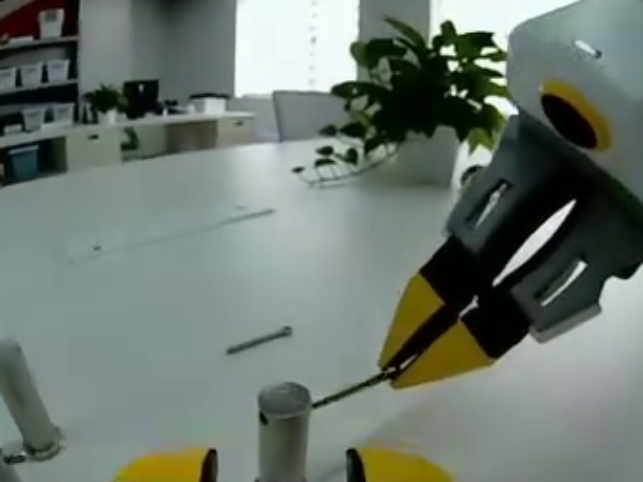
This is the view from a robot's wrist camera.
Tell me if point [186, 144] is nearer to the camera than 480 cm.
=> yes
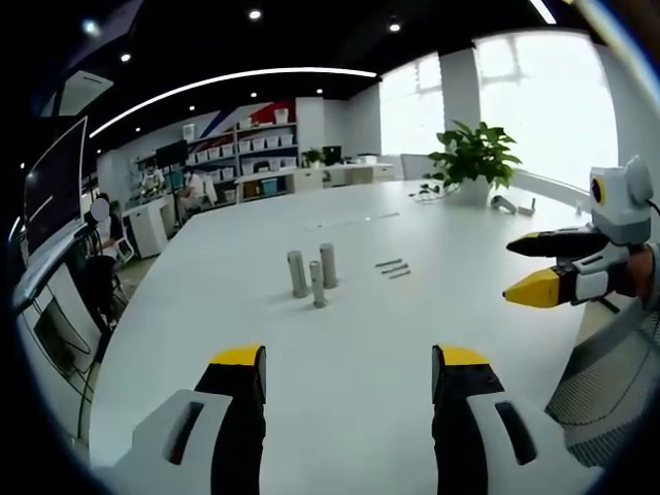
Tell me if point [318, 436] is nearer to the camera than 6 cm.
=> no
